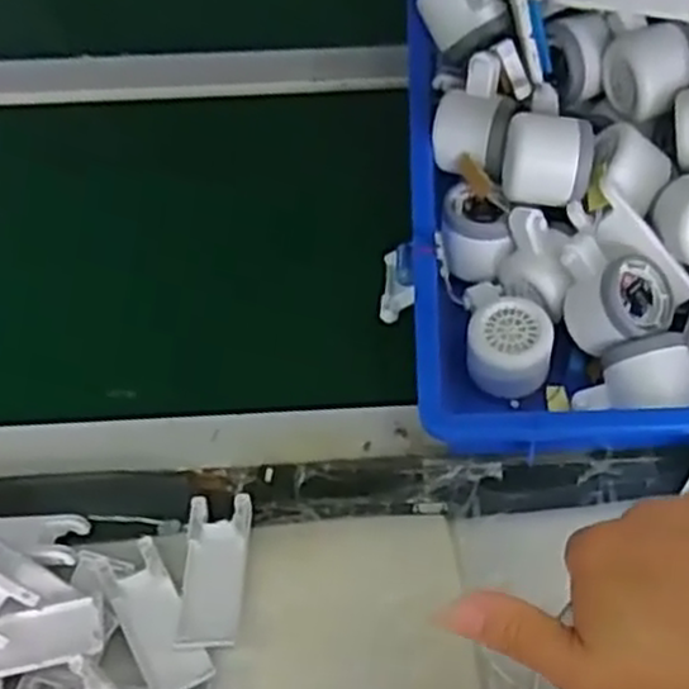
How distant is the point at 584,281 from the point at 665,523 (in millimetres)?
324

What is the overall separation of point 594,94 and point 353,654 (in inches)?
17.31

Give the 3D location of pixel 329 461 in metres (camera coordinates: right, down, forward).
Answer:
(-0.009, 0.083, 0.618)

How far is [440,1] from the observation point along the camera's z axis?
679 millimetres

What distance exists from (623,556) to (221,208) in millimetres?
628

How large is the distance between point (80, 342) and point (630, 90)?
50.9cm

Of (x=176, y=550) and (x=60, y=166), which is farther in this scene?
(x=60, y=166)

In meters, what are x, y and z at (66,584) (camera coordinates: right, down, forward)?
(-0.174, 0.155, 0.578)

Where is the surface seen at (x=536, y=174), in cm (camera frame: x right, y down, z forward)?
(13.2, -11.3, 60.6)

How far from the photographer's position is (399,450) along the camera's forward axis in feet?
2.035

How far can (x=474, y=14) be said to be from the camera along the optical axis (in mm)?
672

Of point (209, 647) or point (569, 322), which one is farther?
point (569, 322)

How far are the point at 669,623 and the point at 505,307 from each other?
360 mm

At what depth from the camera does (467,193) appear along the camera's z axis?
646 mm

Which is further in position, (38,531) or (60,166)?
(60,166)

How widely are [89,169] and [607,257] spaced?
46.3 cm

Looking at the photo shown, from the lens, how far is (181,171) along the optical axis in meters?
0.839

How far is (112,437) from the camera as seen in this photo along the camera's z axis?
2.142ft

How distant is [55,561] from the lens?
581mm

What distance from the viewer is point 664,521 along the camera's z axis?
0.933ft

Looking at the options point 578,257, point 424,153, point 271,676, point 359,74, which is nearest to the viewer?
point 271,676

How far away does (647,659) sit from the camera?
256 millimetres

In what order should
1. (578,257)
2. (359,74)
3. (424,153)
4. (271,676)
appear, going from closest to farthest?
1. (271,676)
2. (578,257)
3. (424,153)
4. (359,74)
